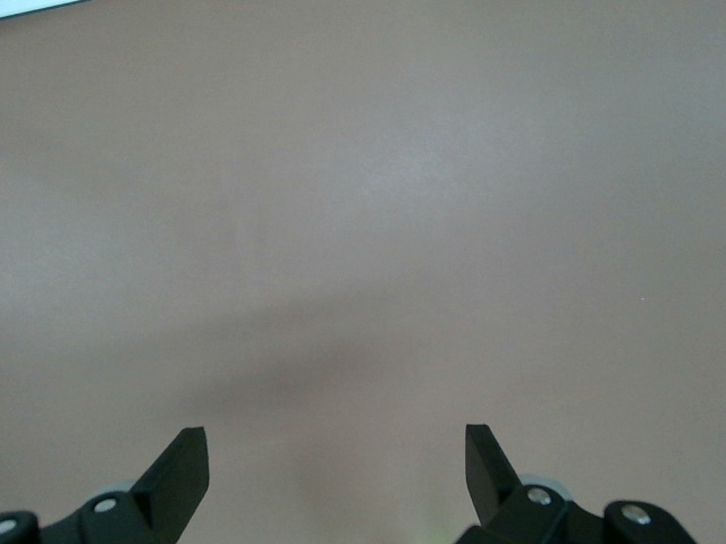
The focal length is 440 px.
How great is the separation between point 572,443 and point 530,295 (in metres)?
0.244

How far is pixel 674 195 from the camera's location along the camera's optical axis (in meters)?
0.629

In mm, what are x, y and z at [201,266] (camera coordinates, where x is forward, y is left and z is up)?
(655, 246, 10)

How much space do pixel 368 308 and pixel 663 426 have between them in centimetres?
48.9

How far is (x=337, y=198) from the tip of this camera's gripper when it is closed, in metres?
0.508

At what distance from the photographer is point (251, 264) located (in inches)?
25.76

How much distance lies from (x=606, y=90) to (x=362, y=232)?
1.310 feet

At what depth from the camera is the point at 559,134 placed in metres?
0.622

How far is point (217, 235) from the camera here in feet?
2.129

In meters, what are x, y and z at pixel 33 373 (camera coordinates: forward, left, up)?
(0.679, 0.519, -0.156)

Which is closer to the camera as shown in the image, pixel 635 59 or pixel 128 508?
pixel 128 508

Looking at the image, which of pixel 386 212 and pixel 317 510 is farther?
pixel 317 510

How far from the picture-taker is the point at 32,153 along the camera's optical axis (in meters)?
0.638

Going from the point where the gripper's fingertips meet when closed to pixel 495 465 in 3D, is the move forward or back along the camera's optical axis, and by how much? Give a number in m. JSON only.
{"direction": "back", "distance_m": 0.043}

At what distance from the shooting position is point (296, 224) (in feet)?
2.122

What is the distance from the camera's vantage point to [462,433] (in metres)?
0.675

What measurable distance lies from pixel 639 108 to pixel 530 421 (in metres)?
0.484

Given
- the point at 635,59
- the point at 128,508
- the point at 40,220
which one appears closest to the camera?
the point at 128,508

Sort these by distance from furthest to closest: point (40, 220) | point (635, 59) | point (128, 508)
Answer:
1. point (40, 220)
2. point (635, 59)
3. point (128, 508)

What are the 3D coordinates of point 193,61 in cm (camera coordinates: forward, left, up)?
(61.7, 24.4, 30.1)

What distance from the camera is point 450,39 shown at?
0.609 metres

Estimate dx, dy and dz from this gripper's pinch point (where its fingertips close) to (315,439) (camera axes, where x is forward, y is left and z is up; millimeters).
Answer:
(520, 67, -199)

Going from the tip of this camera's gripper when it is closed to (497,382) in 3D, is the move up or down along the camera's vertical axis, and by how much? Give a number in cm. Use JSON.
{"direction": "down", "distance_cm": 10.6}

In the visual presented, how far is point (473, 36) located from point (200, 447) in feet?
2.081

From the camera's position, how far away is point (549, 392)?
2.183 ft

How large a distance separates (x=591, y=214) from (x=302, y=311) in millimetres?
447
